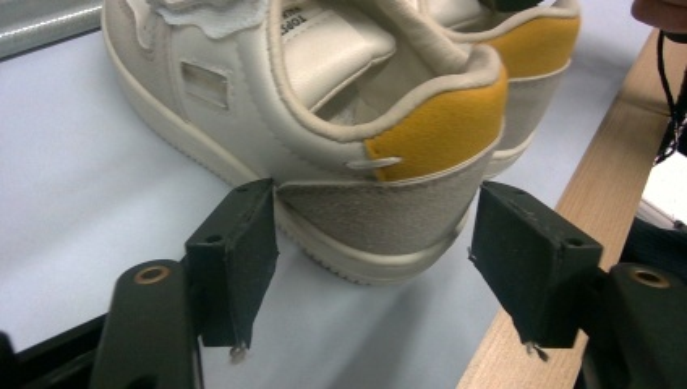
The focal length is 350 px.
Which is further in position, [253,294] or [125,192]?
[125,192]

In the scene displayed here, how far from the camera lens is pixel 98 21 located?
0.516ft

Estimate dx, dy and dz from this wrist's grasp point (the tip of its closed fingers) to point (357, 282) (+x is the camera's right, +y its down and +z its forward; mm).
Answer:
(-5, 27, 5)

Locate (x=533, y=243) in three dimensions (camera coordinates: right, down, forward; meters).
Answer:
(0.038, 0.010, 0.071)

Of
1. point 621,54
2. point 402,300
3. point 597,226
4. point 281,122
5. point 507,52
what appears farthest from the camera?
point 621,54

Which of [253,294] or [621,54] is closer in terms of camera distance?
[253,294]

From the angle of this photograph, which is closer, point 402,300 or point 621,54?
point 402,300

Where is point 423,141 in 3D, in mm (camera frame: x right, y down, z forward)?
(17, -12, 76)

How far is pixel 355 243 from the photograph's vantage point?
92mm

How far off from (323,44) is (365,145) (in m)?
0.04

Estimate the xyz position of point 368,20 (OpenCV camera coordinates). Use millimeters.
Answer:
(7, -51, 103)

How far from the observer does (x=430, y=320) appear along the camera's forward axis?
11.5 centimetres

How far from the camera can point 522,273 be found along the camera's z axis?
0.07 meters

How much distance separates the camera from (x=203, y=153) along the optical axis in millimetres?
121

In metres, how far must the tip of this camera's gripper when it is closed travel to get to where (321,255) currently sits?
0.02

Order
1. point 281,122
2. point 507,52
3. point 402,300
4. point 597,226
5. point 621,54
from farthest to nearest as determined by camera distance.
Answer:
point 621,54
point 597,226
point 402,300
point 507,52
point 281,122

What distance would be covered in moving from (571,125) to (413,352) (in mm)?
157

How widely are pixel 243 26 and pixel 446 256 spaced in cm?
9.9

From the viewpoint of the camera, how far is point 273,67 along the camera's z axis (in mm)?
71

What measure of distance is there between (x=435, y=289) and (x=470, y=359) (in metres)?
0.02

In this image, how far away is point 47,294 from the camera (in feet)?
0.32

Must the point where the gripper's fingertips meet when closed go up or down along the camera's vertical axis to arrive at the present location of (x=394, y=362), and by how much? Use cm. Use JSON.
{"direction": "down", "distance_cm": 4.8}

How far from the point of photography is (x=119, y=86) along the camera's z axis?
5.64 inches

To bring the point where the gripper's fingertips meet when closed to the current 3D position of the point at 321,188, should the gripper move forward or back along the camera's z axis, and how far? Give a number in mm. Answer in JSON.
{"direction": "back", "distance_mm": 30}

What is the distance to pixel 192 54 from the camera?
0.09 m

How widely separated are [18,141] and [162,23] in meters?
0.07

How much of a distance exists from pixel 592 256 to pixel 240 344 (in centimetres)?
6.8
